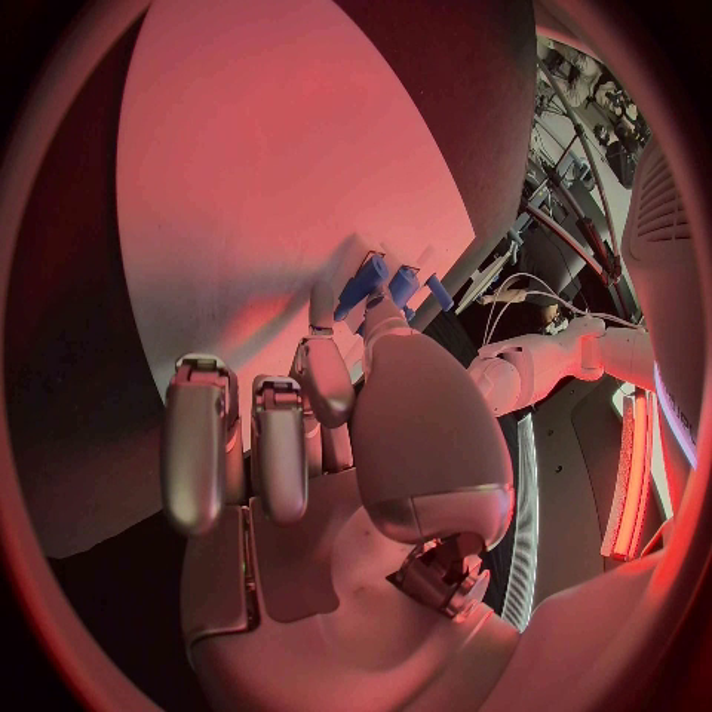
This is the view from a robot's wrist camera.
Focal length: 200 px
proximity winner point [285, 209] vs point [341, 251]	Point [285, 209]
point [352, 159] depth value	75 millimetres
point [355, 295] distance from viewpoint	132 millimetres
